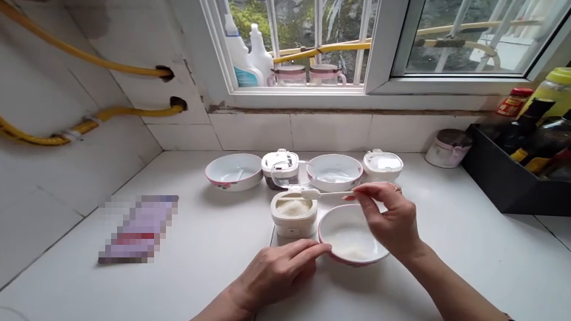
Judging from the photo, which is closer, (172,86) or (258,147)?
(172,86)

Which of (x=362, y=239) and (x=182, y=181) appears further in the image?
(x=182, y=181)

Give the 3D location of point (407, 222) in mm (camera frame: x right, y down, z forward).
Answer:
(146, 99, 260)

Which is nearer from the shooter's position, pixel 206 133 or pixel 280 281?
pixel 280 281

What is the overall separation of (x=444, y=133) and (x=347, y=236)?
40.6 centimetres

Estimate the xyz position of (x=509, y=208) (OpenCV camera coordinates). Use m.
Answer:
(0.425, 0.123, 0.387)

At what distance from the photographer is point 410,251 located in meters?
0.263

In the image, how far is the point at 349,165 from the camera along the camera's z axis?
1.732 ft

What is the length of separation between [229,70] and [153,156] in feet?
1.195

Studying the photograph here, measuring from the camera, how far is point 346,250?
14.18 inches

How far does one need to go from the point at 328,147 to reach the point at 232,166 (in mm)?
250

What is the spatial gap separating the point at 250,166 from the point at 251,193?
0.293 feet

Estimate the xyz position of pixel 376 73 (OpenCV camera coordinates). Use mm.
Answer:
(198, -251, 478)

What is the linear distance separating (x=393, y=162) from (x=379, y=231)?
0.739ft

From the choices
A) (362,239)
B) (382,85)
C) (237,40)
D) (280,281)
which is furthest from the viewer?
(237,40)

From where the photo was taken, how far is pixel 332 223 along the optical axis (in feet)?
1.345

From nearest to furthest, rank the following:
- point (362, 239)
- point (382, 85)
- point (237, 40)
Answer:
point (362, 239) → point (382, 85) → point (237, 40)

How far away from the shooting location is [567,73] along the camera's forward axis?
1.166ft

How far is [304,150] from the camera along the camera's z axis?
0.644 meters

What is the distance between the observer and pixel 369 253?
34.6cm

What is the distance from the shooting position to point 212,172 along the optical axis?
0.526 m

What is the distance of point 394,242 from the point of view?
0.268 meters

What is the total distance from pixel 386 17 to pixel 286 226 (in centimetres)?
52.1
